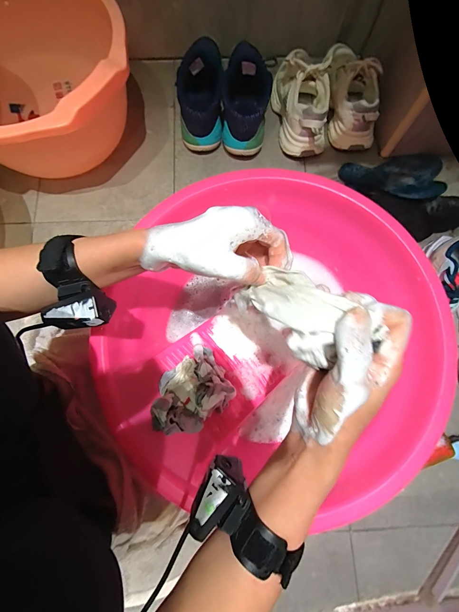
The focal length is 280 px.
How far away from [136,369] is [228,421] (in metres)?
0.150

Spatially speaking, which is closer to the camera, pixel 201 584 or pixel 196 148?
pixel 201 584

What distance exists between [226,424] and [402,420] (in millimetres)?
237

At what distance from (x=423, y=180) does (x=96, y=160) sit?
2.394 feet

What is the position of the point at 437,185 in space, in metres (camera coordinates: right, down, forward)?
(0.461, -0.267, 0.612)

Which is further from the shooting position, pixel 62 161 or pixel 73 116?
pixel 62 161

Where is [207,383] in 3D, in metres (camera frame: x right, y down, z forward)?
(-0.029, 0.104, 0.370)

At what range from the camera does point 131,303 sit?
433mm

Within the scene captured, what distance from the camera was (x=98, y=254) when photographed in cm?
26.9

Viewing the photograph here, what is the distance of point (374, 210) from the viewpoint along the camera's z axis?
1.426 ft

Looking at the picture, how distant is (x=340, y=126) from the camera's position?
2.064 ft

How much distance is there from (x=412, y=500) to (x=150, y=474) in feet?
1.490

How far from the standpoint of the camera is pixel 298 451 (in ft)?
0.783

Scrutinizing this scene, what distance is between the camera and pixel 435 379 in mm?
373

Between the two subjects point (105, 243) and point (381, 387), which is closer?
point (381, 387)

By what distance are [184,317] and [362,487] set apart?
0.372m

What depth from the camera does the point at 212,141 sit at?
0.620m

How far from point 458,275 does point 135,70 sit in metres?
0.878

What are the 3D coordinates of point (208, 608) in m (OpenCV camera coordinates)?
(-0.017, 0.242, 0.221)

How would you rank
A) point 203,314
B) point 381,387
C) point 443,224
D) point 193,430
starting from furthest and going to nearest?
point 443,224 → point 203,314 → point 193,430 → point 381,387

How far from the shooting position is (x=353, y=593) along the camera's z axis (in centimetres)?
44.3

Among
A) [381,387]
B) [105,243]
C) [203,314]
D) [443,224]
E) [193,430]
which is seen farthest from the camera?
[443,224]

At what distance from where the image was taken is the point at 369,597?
443 millimetres
